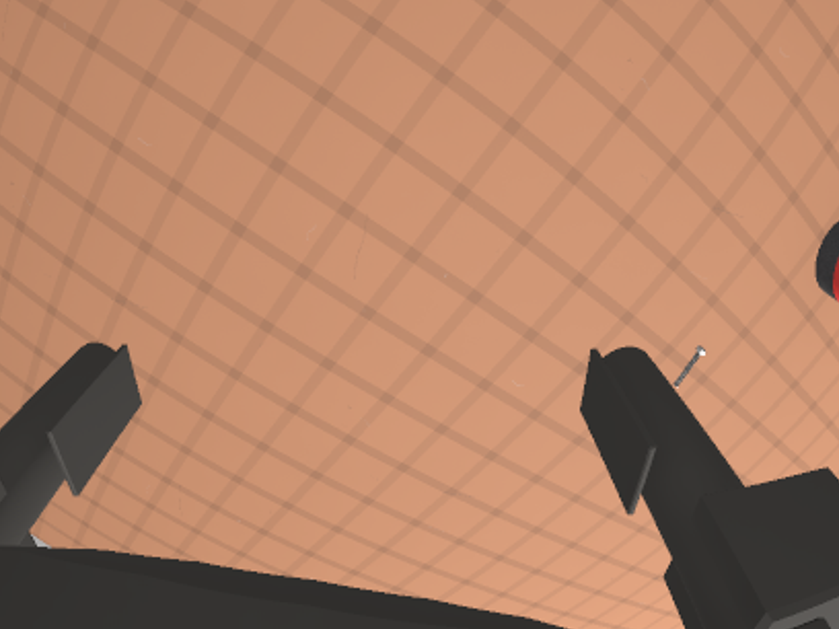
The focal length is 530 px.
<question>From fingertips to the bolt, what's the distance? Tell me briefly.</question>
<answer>About 0.195 m from the bolt.</answer>
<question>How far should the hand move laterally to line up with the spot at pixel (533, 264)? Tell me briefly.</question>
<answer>Probably 0.061 m to the right.</answer>
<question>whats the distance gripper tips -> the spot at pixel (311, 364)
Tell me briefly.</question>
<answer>It measures 0.135 m.</answer>
